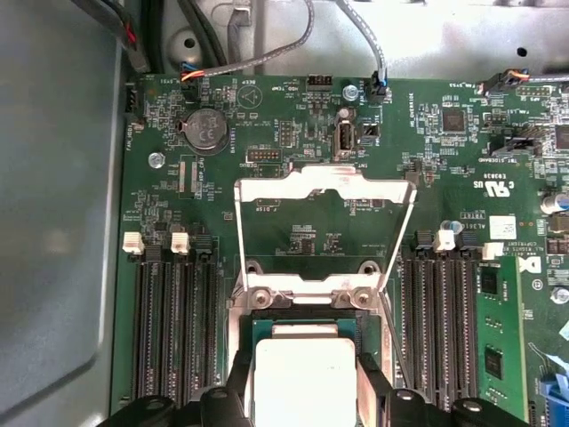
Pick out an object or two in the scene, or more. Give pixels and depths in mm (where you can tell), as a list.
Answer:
- cpu cover (324, 181)
- round coin battery (206, 130): 166 mm
- green board (293, 115): 174 mm

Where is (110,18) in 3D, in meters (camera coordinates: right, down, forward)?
(-0.067, -0.076, 0.133)

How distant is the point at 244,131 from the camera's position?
0.567ft

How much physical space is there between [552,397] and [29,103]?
9.38 inches

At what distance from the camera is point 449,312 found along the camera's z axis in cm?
16.2

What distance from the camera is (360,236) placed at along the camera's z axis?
169 mm

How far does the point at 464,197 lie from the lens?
0.564 ft

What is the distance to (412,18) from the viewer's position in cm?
19.7

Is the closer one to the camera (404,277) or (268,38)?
(404,277)

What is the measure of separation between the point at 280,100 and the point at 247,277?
3.46 inches

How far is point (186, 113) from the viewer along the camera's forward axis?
6.58 inches

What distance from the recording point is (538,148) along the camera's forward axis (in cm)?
17.5

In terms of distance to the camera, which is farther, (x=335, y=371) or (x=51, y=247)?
(x=335, y=371)

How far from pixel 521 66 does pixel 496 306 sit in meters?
0.138

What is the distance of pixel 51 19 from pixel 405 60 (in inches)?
6.55

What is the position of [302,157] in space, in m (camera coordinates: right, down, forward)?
(0.009, -0.029, 0.172)

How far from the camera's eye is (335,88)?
0.176m

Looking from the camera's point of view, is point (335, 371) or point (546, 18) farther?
point (546, 18)
